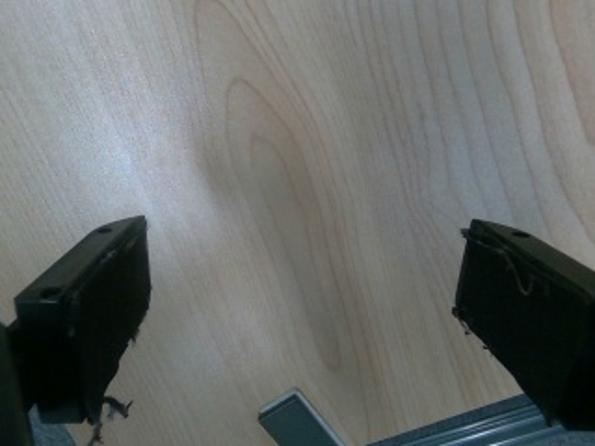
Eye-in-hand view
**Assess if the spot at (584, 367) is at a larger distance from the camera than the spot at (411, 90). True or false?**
False

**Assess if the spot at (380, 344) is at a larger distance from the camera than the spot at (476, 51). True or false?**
True

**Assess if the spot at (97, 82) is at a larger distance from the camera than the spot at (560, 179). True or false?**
False

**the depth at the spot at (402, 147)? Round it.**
16 cm

